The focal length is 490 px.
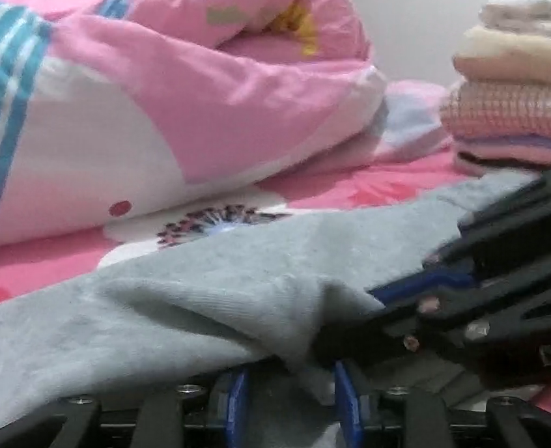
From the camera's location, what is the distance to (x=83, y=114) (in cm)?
39.4

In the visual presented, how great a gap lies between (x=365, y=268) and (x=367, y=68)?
1.459ft

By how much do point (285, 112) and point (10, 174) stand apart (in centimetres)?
28.5

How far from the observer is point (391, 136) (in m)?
0.72

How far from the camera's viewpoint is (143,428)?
8.2 cm

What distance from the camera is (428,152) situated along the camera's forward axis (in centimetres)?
74.7

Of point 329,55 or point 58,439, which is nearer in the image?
point 58,439

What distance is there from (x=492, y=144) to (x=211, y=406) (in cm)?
60.6

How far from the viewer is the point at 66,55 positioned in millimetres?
379

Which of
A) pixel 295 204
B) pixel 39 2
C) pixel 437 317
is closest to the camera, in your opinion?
pixel 437 317

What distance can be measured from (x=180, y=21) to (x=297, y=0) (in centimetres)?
17.2

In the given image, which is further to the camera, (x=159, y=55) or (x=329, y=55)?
(x=329, y=55)

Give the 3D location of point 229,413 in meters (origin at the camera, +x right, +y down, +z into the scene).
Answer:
(-0.010, 0.041, 0.101)

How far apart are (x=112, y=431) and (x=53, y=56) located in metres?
0.38

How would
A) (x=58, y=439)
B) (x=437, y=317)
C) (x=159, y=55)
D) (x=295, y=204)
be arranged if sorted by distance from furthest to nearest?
(x=295, y=204) → (x=159, y=55) → (x=437, y=317) → (x=58, y=439)

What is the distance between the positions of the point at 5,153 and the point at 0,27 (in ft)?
0.39

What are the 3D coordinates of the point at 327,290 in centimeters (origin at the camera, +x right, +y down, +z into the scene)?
(1.8, 2.2, 16.2)

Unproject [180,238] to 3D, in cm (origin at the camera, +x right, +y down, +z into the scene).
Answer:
(-9.0, 1.3, 45.4)

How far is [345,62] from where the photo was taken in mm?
659

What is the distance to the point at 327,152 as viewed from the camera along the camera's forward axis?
2.051 ft

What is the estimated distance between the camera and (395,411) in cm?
10.4

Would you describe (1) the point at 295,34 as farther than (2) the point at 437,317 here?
Yes

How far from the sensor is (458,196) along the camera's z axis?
0.39 m
